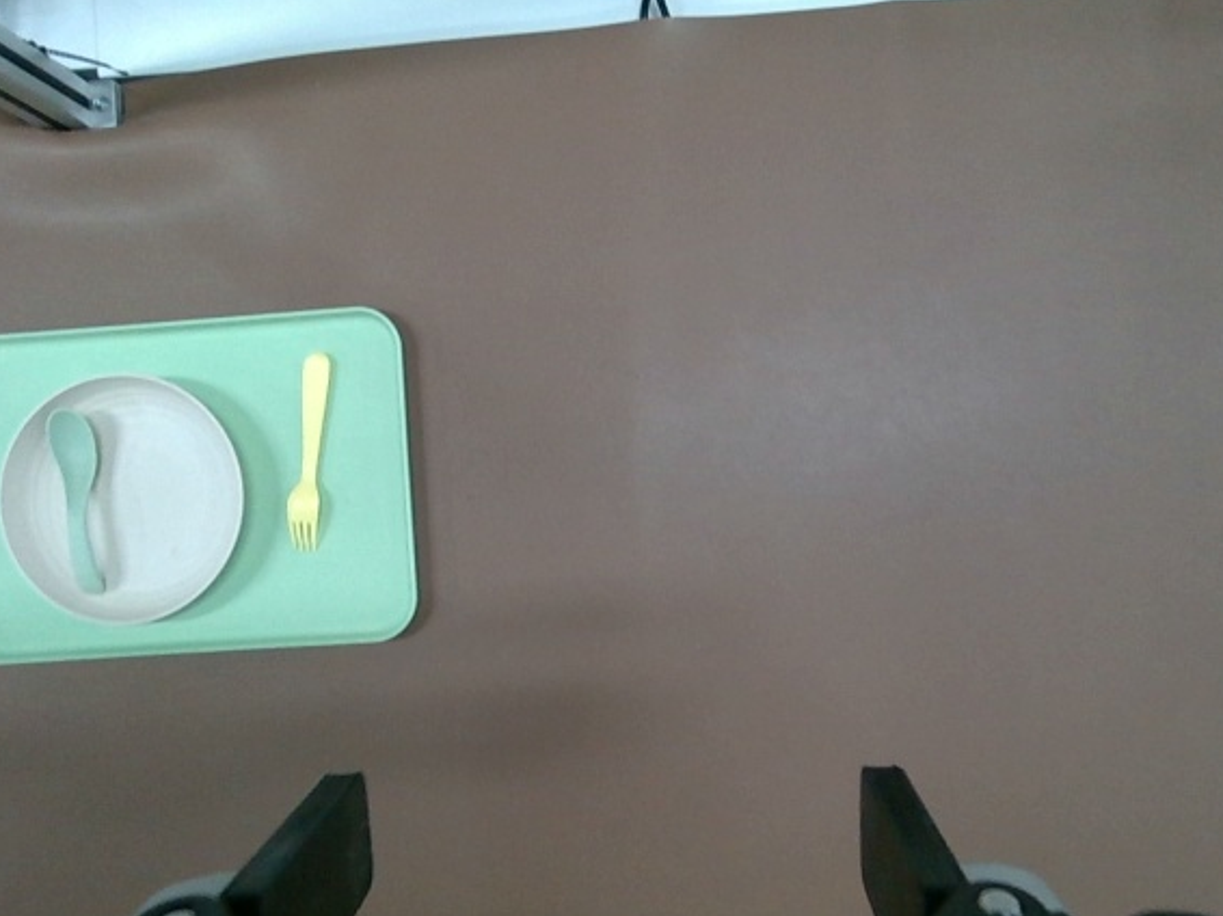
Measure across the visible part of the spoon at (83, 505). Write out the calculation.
Actual size ~ 14.5 cm
Edges: (68, 412), (98, 593)
Size in pixels = sqrt((98 - 68)**2 + (593 - 412)**2) = 183 px
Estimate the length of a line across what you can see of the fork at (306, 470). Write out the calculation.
Actual size ~ 15.7 cm
Edges: (300, 549), (316, 353)
Size in pixels = sqrt((316 - 300)**2 + (549 - 353)**2) = 197 px
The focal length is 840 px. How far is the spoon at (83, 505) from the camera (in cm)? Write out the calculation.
Distance from the camera = focal length * actual size / size in pixels = 840 * 14.5 / 183 = 66.6 cm
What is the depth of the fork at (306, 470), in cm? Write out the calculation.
Distance from the camera = focal length * actual size / size in pixels = 840 * 15.7 / 197 = 66.9 cm
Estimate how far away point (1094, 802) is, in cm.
64.1
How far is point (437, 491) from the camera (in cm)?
66.5
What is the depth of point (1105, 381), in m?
0.645
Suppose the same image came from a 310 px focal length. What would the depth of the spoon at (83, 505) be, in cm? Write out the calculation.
Distance from the camera = focal length * actual size / size in pixels = 310 * 14.5 / 183 = 24.6 cm
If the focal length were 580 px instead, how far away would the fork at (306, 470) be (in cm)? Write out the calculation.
Distance from the camera = focal length * actual size / size in pixels = 580 * 15.7 / 197 = 46.2 cm
